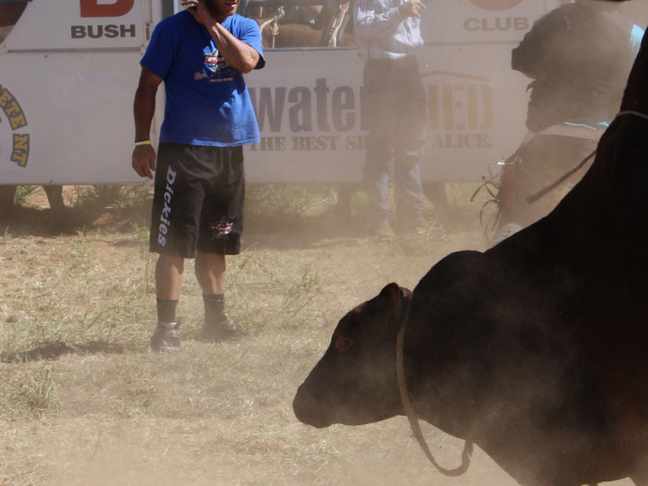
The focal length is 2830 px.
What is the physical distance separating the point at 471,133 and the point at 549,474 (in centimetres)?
1232

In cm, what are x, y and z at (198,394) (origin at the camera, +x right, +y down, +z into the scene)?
(-54, 65, 1228)

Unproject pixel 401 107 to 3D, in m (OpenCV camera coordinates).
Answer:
(0.51, -0.90, 18.66)

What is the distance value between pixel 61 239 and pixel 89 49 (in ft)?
4.33

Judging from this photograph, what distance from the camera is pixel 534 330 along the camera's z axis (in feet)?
22.7

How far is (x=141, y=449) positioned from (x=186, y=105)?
118 inches

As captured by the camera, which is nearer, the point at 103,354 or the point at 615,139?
the point at 615,139

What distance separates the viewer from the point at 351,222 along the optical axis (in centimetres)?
2005

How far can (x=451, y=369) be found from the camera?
7.21 metres

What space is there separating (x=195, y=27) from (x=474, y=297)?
6.66 metres

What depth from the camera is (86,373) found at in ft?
42.6

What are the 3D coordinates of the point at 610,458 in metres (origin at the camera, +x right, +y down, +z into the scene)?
(0.70, 0.53, 6.96)

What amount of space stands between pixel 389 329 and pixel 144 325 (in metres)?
7.36

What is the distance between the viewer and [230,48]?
13.5 m

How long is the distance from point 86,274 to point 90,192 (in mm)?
4871

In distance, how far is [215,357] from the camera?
1334 cm

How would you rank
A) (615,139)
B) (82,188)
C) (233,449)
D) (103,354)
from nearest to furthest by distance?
(615,139) → (233,449) → (103,354) → (82,188)

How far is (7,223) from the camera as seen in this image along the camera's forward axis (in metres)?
20.5

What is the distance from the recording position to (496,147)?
1928 cm

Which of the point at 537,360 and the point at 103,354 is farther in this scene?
the point at 103,354

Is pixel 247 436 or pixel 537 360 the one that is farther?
pixel 247 436

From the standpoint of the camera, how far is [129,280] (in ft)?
55.5

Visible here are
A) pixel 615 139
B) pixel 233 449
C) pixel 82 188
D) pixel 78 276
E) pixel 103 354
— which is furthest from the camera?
pixel 82 188
